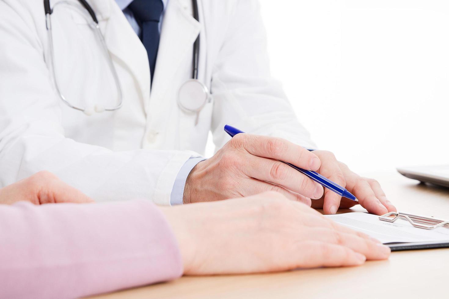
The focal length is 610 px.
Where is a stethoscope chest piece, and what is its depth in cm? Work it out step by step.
Position in the image: (192, 96)
Edge pixels: (187, 111), (198, 81)
Size in the image = sqrt((198 - 187)^2 + (111 - 81)^2) = 32 px
Physical size ≈ 4.7 cm
Depth = focal length * physical size / size in the image = 610 * 4.7 / 32 = 89.6 cm
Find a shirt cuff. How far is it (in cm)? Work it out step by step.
Position in the image: (182, 180)
Edge pixels: (171, 205), (193, 157)
Size in the image = sqrt((193 - 171)^2 + (205 - 157)^2) = 53 px
Physical size ≈ 5.1 cm
Depth = focal length * physical size / size in the image = 610 * 5.1 / 53 = 58.7 cm
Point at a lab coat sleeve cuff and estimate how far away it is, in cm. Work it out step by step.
Position in the image: (170, 177)
Edge pixels: (155, 203), (186, 150)
Size in the image = sqrt((186 - 155)^2 + (203 - 150)^2) = 61 px
Physical size ≈ 5.9 cm
Depth = focal length * physical size / size in the image = 610 * 5.9 / 61 = 59.0 cm
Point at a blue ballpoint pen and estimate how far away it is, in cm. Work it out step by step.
Position in the image: (307, 173)
Edge pixels: (224, 126), (357, 200)
Size in the image = sqrt((357 - 224)^2 + (200 - 126)^2) = 152 px
Physical size ≈ 14.1 cm
Depth = focal length * physical size / size in the image = 610 * 14.1 / 152 = 56.6 cm
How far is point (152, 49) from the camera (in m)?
0.868
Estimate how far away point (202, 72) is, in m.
0.926
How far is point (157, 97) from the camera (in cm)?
85.1
